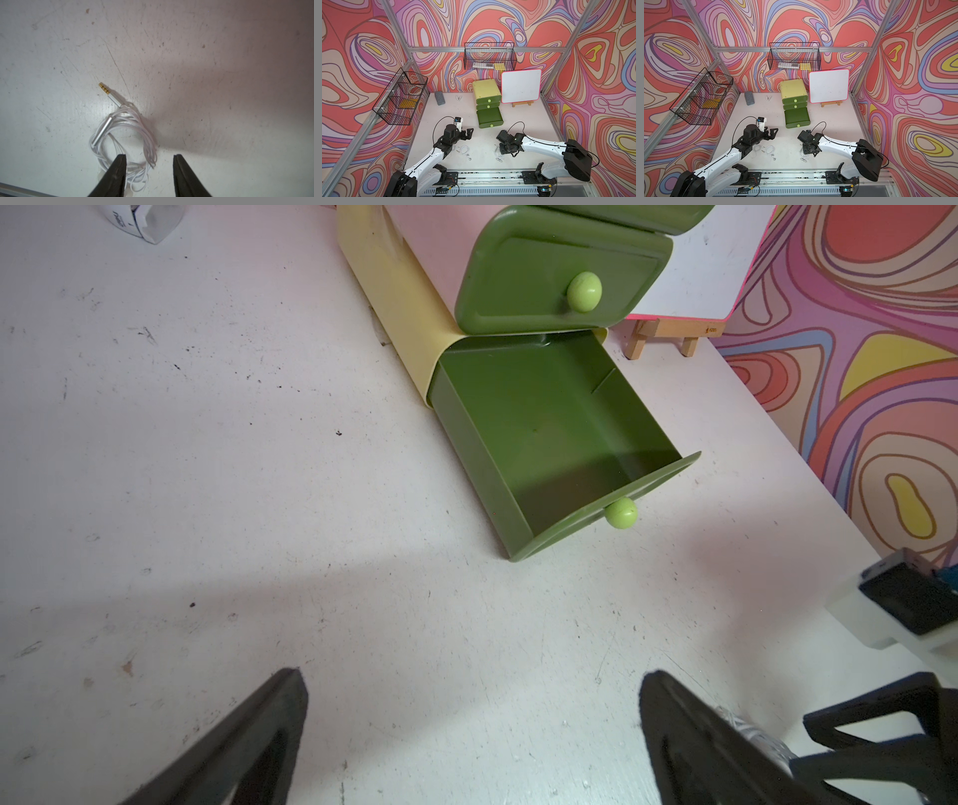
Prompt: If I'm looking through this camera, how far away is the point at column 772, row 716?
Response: around 0.271 m

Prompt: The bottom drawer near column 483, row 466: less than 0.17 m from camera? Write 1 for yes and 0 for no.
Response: 0

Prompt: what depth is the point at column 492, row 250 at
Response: around 0.178 m

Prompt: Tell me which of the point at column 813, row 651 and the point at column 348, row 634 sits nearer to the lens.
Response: the point at column 348, row 634

